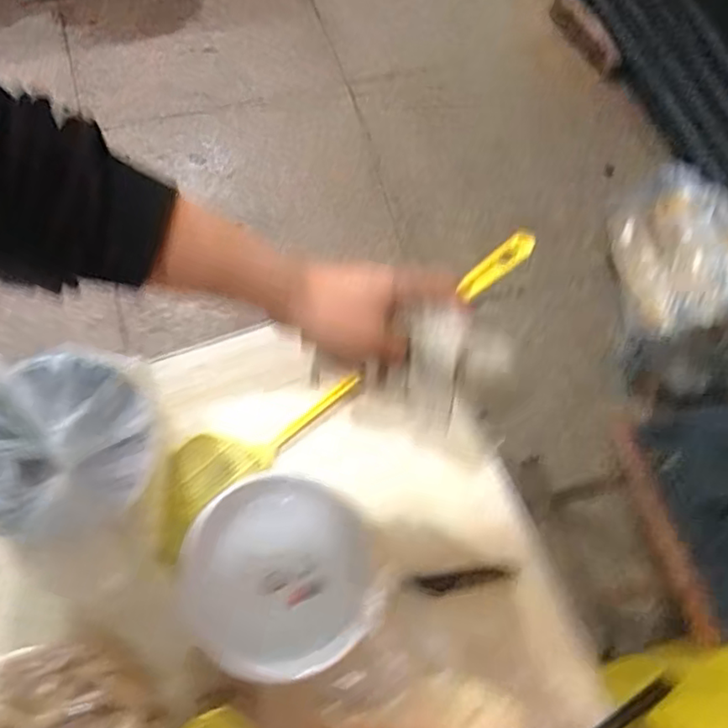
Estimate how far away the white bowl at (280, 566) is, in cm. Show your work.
Opposite edges: (273, 472), (273, 686)
Physical span ≈ 16.8 cm
Span in the image = 686 − 472 = 214 px
Focal length ≈ 620 px
Distance = focal length × physical span / span in the image = 620 × 16.8 / 214 = 48.7 cm
